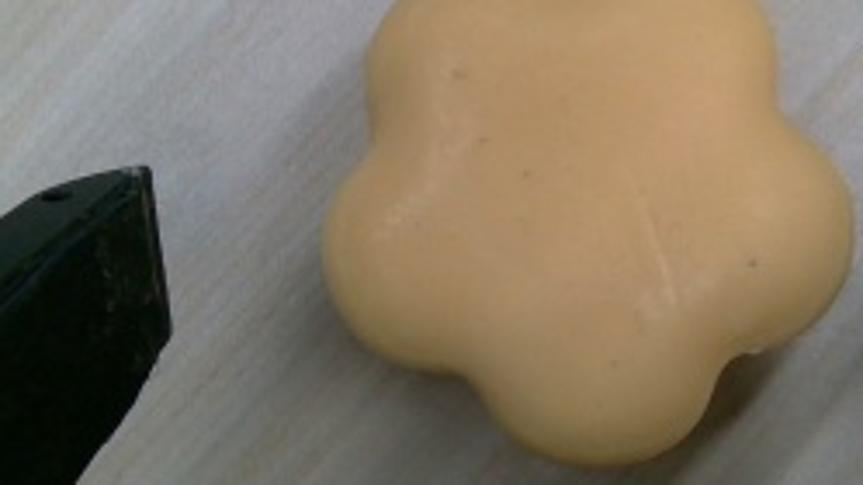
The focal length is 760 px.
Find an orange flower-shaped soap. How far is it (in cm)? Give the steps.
Location: (587, 202)
Edges: (388, 355), (764, 21)
Apparent size = sqrt((764 - 388)^2 + (355 - 21)^2) = 503 px
Physical size ≈ 6.0 cm
Distance = focal length * physical size / apparent size = 760 * 6.0 / 503 = 9.1 cm
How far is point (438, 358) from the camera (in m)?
0.09
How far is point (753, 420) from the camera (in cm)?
11.7
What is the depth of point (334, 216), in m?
0.09
